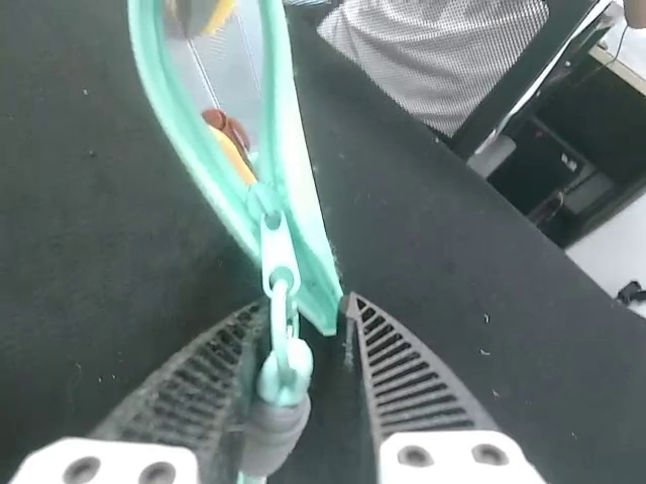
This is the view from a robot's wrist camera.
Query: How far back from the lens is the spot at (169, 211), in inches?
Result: around 12.0 in
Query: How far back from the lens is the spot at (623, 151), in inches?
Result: around 59.0 in
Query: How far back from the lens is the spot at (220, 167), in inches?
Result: around 5.0 in
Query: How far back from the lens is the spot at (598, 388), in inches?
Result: around 14.4 in
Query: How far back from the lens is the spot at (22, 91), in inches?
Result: around 12.6 in
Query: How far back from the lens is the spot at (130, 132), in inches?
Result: around 13.2 in
